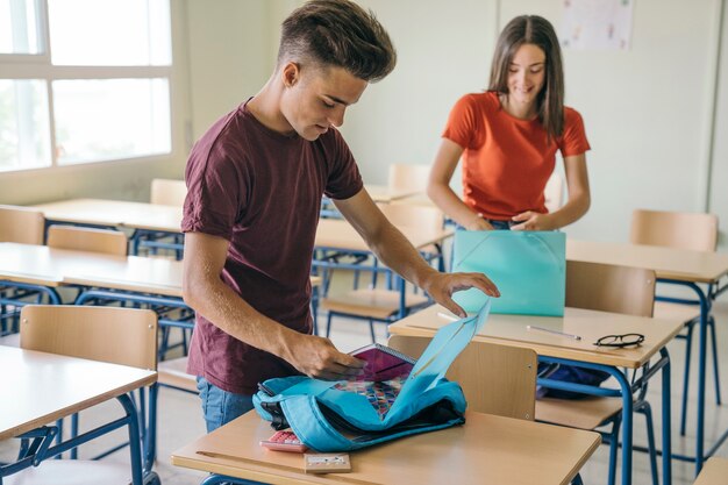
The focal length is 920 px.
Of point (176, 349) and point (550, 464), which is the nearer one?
point (550, 464)

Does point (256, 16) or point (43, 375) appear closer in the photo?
point (43, 375)

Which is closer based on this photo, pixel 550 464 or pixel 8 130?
pixel 550 464

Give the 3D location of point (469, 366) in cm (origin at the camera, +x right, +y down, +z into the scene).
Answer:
(25, 30, 222)

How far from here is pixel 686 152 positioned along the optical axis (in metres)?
5.82

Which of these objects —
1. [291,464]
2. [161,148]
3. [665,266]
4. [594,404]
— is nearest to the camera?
[291,464]

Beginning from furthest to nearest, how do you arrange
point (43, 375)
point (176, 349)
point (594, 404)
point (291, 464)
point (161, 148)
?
point (161, 148)
point (176, 349)
point (594, 404)
point (43, 375)
point (291, 464)

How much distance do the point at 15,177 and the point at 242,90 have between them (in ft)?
6.96

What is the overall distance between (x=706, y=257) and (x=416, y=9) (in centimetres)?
340

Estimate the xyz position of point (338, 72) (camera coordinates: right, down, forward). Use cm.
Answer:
(-4, -30, 162)

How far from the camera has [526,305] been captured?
2764 mm

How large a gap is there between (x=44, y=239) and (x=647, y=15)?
3850mm

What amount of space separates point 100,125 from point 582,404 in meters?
3.67

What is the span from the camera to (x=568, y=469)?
1610mm

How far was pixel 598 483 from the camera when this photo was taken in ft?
10.7

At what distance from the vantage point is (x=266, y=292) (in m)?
1.77

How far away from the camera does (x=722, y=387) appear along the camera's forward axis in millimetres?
4355

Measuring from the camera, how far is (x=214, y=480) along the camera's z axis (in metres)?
1.66

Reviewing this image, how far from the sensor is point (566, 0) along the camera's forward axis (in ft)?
19.5

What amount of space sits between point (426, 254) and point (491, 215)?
136 centimetres

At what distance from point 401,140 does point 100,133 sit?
221 centimetres

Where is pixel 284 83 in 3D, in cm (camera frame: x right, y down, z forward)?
(-14, -29, 167)

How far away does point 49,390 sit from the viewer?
2.12m
